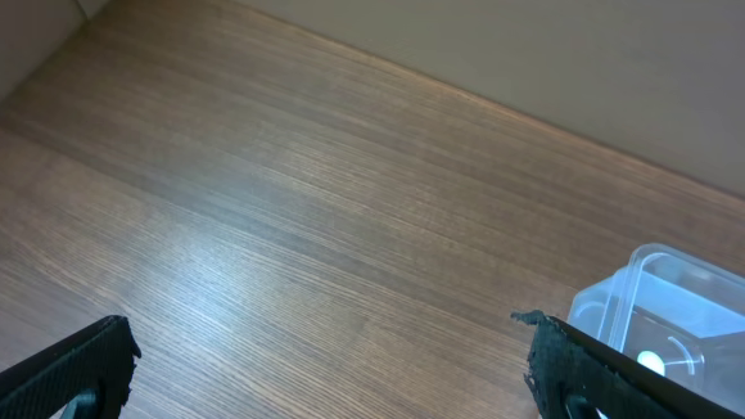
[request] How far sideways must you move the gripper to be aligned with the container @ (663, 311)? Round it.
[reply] right by 28 cm
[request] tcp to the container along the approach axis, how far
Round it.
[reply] ~20 cm
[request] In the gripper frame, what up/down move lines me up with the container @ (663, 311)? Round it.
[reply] down by 18 cm
